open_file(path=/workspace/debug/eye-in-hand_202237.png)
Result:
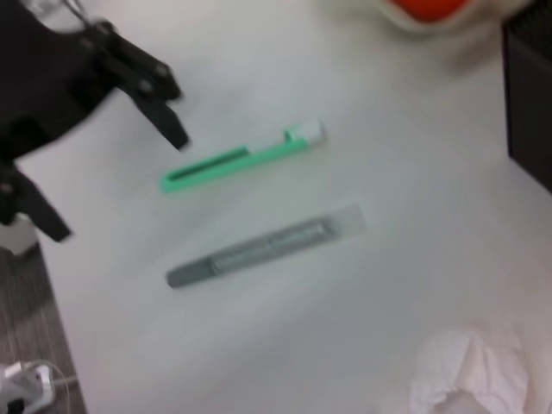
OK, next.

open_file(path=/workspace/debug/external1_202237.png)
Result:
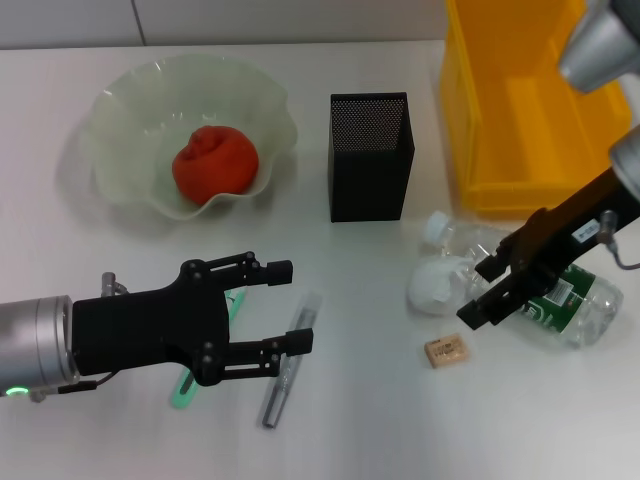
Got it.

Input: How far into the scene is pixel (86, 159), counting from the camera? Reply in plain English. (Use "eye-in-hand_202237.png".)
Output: From the look of it, pixel (86, 159) is 43.1 centimetres from the camera.
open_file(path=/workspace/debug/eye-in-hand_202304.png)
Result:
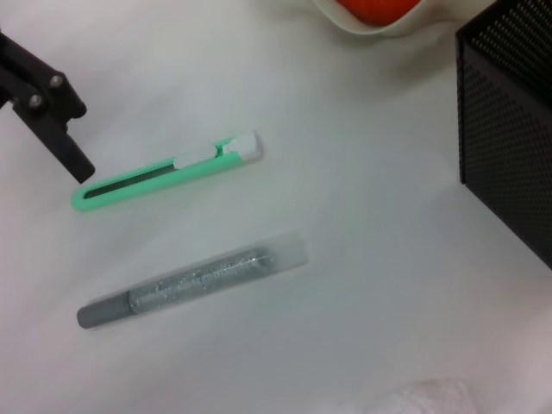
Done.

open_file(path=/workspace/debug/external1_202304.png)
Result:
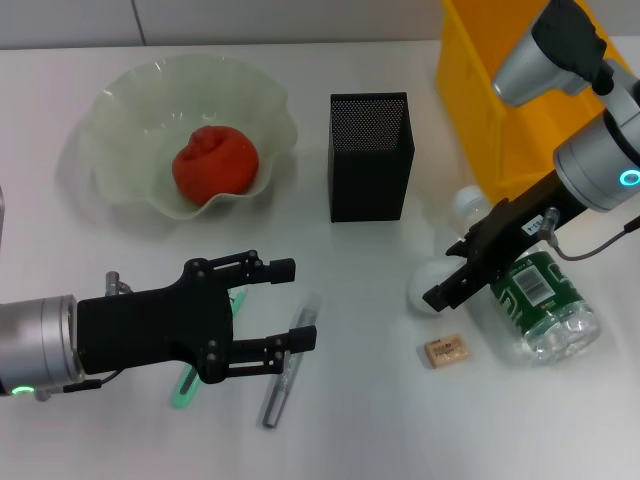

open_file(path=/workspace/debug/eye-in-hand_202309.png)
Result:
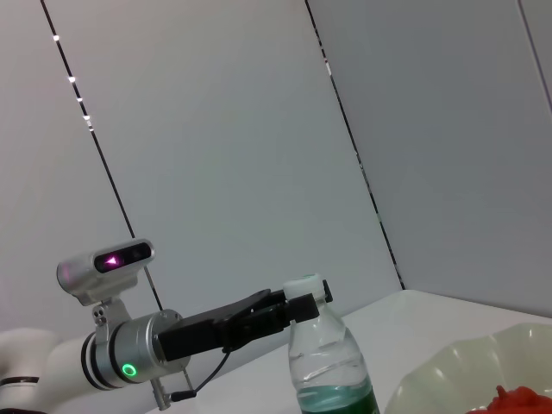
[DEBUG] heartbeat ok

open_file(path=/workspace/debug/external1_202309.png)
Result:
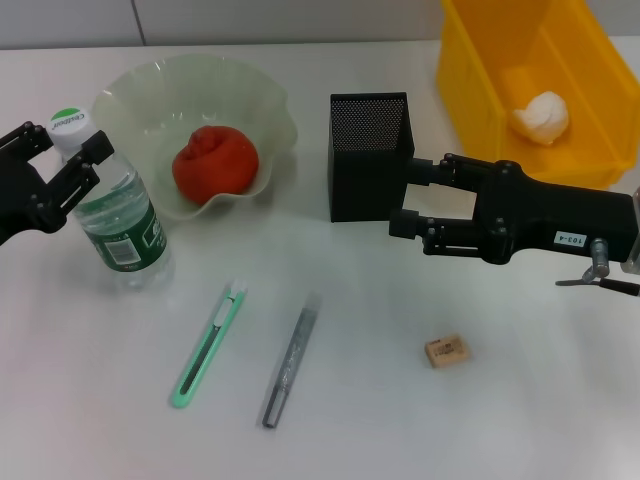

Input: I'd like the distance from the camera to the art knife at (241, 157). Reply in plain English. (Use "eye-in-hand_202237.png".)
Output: The photo places the art knife at (241, 157) at a depth of 35.8 centimetres.
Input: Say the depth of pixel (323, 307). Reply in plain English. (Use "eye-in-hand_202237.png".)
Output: From where the picture was taken, pixel (323, 307) is about 29.8 centimetres away.
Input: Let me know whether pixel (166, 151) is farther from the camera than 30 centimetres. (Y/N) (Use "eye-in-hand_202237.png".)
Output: Y.
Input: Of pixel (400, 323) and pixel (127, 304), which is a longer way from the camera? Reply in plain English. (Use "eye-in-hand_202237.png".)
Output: Of pixel (400, 323) and pixel (127, 304), the camera is farther from pixel (127, 304).
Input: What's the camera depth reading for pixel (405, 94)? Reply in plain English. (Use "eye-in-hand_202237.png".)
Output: The depth at pixel (405, 94) is 33.9 centimetres.
